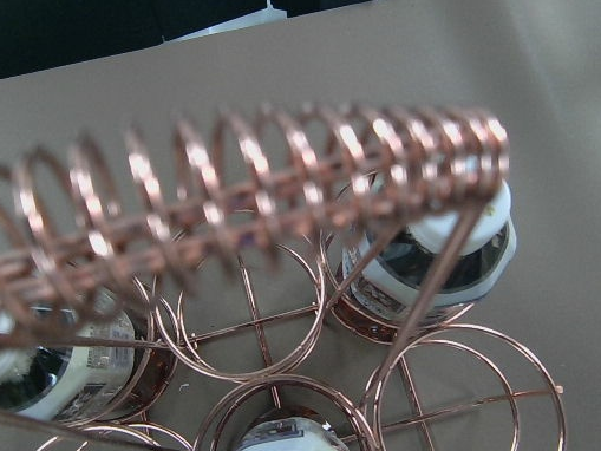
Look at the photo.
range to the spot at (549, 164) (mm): 419
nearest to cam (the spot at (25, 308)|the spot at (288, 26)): spot at (25, 308)
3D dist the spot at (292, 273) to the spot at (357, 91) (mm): 156
